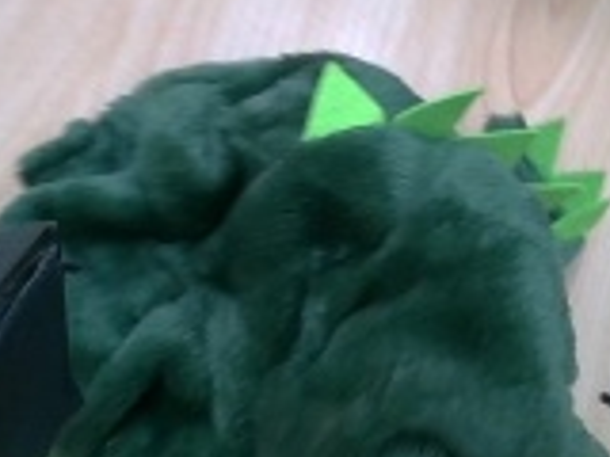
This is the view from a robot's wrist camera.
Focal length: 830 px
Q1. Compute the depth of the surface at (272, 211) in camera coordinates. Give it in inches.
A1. 6.6 inches.

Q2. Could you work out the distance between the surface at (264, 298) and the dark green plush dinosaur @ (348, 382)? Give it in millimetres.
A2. 36 millimetres.

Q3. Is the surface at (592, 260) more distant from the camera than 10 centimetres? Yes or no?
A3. Yes.

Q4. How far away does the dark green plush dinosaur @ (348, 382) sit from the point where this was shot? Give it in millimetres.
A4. 139 millimetres.

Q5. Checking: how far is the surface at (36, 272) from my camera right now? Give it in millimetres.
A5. 88 millimetres.

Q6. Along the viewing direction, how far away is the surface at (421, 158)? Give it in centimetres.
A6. 15.6 centimetres.

